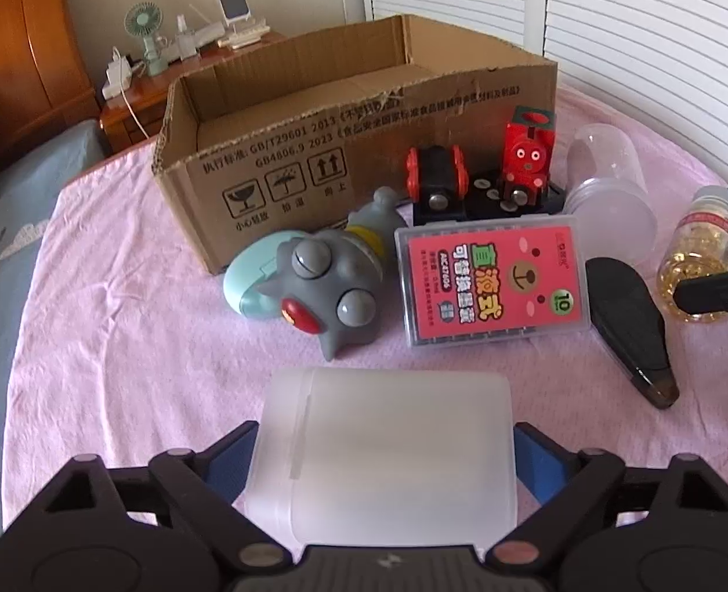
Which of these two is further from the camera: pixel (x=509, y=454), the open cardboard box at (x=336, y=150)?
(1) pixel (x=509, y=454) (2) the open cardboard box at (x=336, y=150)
2
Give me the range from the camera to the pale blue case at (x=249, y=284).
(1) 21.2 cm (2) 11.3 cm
1
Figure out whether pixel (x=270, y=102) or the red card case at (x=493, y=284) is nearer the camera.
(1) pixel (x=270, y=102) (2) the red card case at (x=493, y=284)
2
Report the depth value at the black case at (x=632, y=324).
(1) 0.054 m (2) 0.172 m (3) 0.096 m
2
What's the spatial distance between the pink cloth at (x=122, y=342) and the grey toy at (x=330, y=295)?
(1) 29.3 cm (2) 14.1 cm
2
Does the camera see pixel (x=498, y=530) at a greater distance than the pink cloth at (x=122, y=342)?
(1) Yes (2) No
2
